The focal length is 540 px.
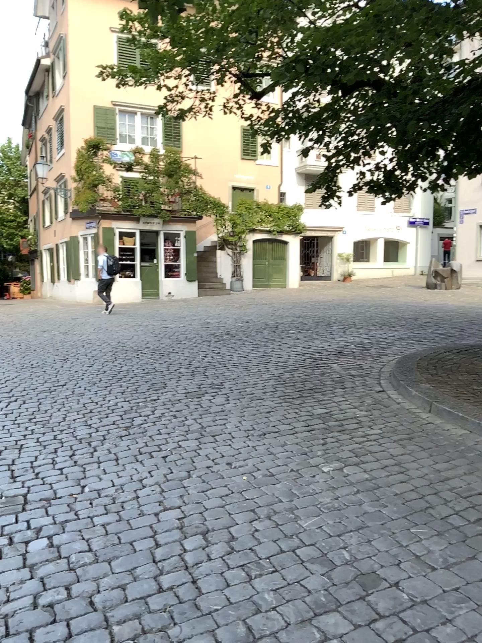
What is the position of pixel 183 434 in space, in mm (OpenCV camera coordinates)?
(-486, 950, 4422)

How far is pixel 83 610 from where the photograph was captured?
2242 millimetres

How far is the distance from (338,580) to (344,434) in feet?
6.42

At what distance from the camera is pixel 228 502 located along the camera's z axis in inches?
125

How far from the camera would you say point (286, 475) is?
356cm

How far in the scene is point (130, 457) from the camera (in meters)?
3.94

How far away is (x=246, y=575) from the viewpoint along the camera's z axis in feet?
8.02

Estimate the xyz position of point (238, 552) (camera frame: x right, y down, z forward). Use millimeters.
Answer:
(-17, 1145, 2629)

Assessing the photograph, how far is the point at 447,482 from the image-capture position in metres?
3.39

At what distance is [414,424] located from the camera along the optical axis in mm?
4488

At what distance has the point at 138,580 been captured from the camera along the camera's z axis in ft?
8.00

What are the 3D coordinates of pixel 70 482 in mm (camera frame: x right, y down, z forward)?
(-1130, 1070, 3521)

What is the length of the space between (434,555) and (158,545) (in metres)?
1.37

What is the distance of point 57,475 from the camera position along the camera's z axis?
3652 mm

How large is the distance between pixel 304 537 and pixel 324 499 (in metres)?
0.46
